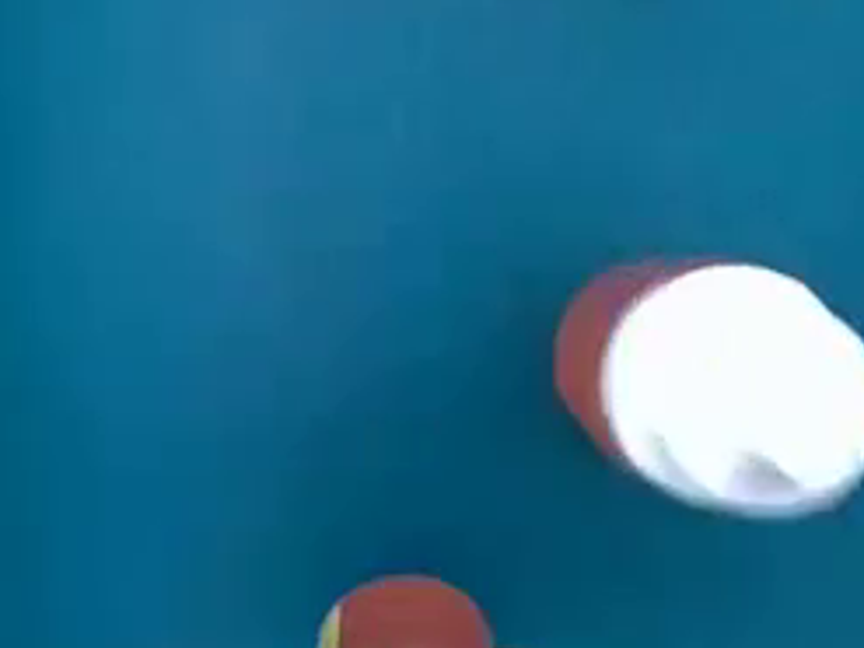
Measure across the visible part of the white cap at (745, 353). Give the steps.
Real span ≈ 1.7 cm
Endpoints: (745, 267), (745, 513)
Apparent span = 513 - 267 = 246 px
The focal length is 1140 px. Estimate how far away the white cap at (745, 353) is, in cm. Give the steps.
Distance = focal length × real span / apparent span = 1140 × 1.7 / 246 = 7.9 cm
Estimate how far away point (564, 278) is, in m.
0.122
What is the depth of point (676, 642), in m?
0.129
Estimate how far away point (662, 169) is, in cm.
11.8
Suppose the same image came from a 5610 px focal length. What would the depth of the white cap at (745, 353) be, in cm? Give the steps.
Distance = focal length × real span / apparent span = 5610 × 1.7 / 246 = 38.8 cm
